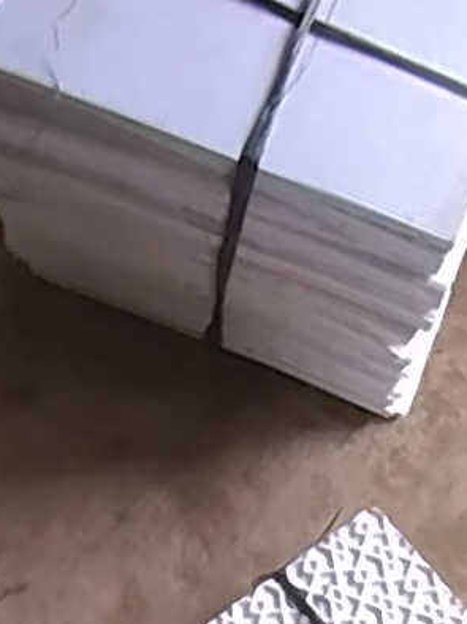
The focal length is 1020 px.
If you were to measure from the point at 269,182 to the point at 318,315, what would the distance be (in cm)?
8.8

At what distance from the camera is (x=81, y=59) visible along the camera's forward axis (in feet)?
1.791

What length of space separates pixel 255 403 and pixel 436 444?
0.122 metres

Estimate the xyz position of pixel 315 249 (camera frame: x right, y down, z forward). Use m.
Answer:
(0.043, -0.032, 0.541)

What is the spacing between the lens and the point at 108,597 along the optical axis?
597 millimetres

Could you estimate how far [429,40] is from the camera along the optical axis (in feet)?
1.876

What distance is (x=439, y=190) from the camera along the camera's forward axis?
1.682ft

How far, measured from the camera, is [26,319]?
67.9cm

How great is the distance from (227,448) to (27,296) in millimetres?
172

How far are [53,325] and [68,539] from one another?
14.8 cm

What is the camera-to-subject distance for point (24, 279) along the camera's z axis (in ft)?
2.286

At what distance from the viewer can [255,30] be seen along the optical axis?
0.566 m

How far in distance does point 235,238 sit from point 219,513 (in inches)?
7.11

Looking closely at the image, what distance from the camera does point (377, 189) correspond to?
516 mm

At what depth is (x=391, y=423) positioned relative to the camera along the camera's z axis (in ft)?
2.203

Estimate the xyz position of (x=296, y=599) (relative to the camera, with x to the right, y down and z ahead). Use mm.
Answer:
(30, 133, 459)

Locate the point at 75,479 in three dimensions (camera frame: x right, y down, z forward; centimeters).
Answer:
(-9.9, 10.4, 62.6)

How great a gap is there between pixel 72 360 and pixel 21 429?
0.192ft
